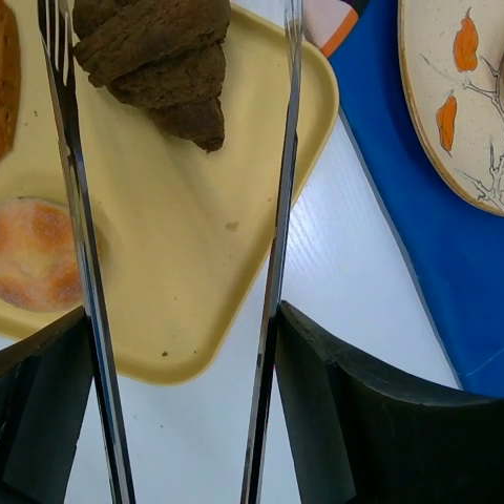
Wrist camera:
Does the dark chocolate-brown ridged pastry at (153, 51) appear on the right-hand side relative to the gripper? no
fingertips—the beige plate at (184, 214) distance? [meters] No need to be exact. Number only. 0.10
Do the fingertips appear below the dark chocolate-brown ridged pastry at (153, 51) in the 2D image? yes
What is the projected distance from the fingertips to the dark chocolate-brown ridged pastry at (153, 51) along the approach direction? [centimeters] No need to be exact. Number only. 9
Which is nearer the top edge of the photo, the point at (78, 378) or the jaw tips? the jaw tips
